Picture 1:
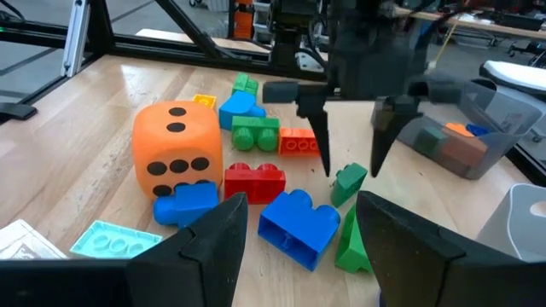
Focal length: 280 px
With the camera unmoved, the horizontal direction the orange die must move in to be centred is right.
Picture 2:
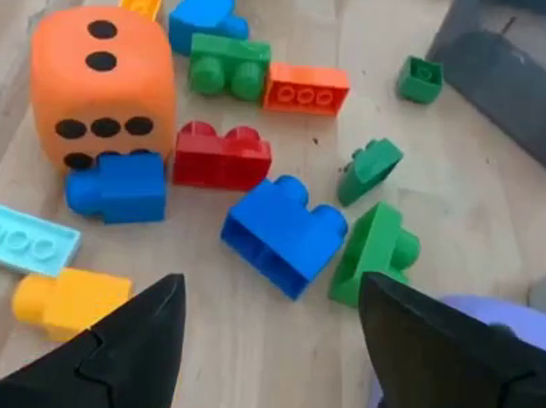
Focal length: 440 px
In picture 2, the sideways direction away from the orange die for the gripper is right.
